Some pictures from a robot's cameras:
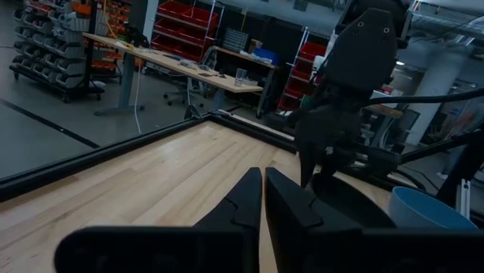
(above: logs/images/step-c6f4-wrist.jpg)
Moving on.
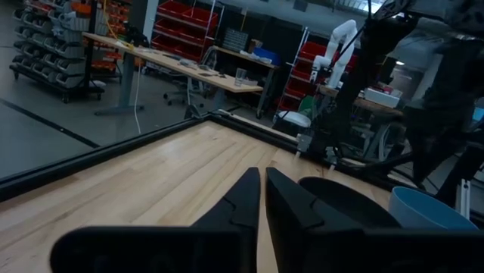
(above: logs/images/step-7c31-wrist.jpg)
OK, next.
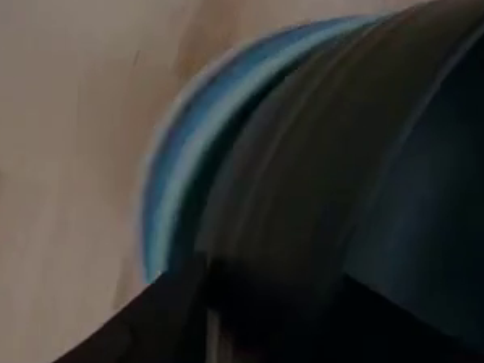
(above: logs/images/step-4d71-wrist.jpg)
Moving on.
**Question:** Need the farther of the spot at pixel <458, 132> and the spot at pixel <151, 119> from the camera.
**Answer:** The spot at pixel <151, 119>

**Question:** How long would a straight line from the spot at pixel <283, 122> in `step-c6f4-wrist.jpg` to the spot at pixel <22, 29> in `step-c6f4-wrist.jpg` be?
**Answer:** Around 12.6 feet

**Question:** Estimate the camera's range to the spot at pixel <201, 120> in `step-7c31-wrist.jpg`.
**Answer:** Around 2.6 feet

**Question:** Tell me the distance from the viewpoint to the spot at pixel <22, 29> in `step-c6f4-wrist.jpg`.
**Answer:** Around 9.4 feet

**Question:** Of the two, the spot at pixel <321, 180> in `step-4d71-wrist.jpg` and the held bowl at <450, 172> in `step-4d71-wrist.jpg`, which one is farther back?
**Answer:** The held bowl at <450, 172> in `step-4d71-wrist.jpg`

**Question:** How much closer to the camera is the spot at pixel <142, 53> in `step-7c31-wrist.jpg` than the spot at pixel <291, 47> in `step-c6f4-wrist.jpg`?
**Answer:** 6.4 feet

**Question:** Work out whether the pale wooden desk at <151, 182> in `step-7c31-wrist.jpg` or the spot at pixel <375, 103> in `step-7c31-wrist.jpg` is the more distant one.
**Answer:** The spot at pixel <375, 103> in `step-7c31-wrist.jpg`

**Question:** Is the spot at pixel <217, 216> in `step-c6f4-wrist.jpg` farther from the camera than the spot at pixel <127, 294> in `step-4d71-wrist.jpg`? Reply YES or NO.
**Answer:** NO

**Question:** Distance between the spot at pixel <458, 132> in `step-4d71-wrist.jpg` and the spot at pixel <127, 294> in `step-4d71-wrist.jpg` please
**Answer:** Around 0.6 feet

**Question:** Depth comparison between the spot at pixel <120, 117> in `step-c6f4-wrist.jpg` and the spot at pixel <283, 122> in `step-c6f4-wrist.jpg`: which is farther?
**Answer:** The spot at pixel <120, 117> in `step-c6f4-wrist.jpg`

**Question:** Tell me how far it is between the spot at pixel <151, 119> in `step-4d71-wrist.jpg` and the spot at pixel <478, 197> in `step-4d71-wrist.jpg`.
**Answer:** Around 0.5 feet

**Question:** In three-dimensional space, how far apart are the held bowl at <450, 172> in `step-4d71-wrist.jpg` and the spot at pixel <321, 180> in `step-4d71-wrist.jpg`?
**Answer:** Around 0.3 feet

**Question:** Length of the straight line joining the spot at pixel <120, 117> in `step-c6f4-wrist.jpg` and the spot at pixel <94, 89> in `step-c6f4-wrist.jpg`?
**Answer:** Around 2.3 feet

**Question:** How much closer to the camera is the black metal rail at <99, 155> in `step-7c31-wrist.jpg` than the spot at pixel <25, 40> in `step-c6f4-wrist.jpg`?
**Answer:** 7.9 feet

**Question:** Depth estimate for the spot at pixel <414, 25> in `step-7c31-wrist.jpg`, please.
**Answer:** Around 1.6 feet

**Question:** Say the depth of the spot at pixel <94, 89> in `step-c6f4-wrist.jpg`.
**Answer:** Around 10.2 feet

